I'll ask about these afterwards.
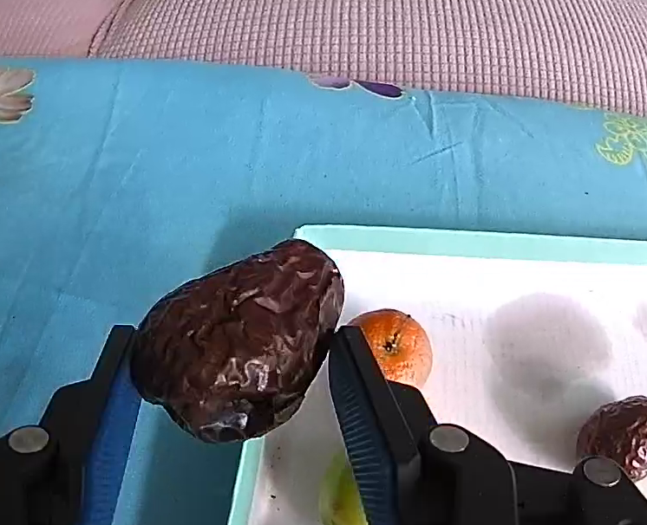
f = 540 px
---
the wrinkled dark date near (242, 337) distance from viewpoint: 10.4 cm.
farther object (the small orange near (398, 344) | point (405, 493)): The small orange near (398, 344).
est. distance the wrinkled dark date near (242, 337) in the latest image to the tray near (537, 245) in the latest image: 14.5 cm.
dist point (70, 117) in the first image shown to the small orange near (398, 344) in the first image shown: 22.5 cm.
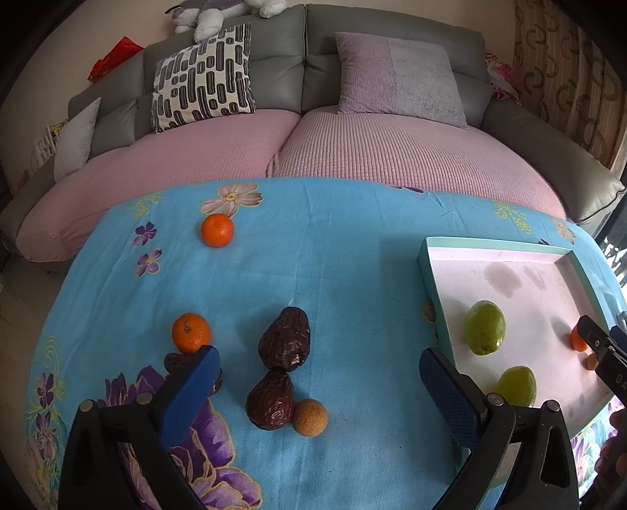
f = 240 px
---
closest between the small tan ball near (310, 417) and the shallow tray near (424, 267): The small tan ball.
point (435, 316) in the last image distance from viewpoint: 18.3 cm.
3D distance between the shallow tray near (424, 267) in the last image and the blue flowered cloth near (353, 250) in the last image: 7.2 cm.
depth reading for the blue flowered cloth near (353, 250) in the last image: 23.9 cm.
